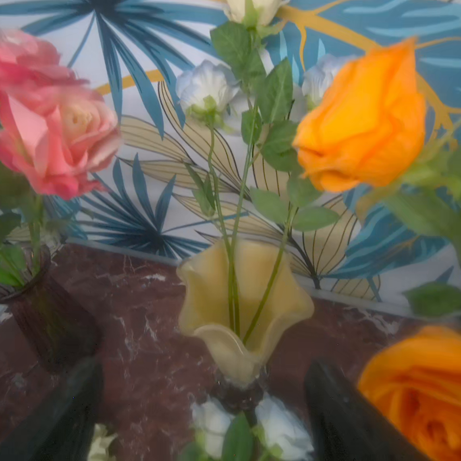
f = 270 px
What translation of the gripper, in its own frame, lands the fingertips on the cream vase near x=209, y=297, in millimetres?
Right: 8mm, then down: 154mm, then forward: 204mm.
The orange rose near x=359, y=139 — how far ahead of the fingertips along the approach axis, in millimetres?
About 58mm.
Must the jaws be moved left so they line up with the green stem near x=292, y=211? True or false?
False.
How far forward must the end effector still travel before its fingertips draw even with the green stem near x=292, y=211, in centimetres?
About 21.4cm.
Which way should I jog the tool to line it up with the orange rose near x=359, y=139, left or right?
Right.
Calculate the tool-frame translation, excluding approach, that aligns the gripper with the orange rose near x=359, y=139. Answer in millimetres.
Right: 68mm, then up: 62mm.
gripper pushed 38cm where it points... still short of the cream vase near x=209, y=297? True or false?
False.
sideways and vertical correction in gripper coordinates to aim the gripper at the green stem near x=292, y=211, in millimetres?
Right: 101mm, then down: 45mm.
